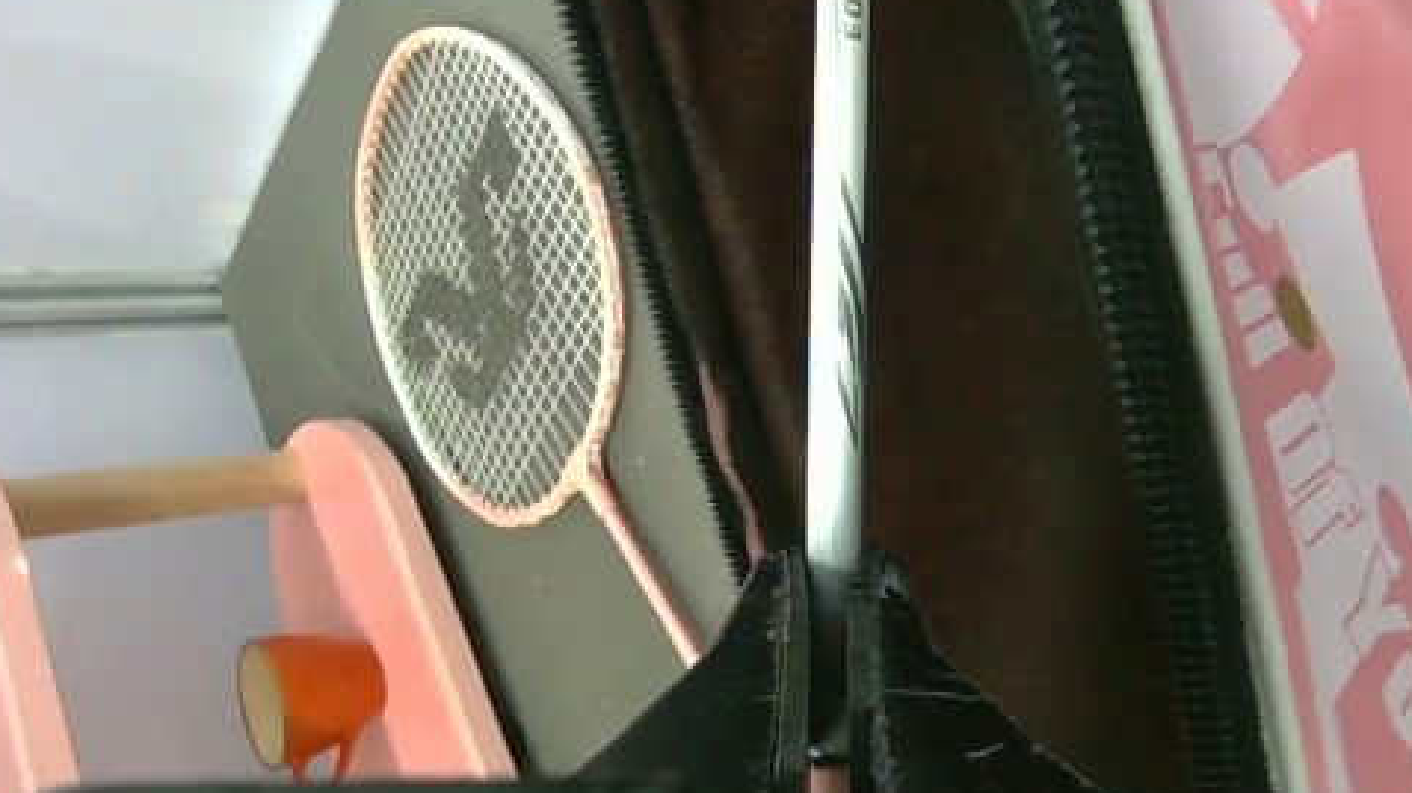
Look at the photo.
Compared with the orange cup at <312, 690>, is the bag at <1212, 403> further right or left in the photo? right
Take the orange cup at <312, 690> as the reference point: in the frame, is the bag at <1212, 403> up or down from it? up
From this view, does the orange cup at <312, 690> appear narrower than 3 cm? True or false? False.
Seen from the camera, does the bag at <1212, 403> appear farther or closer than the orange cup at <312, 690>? closer
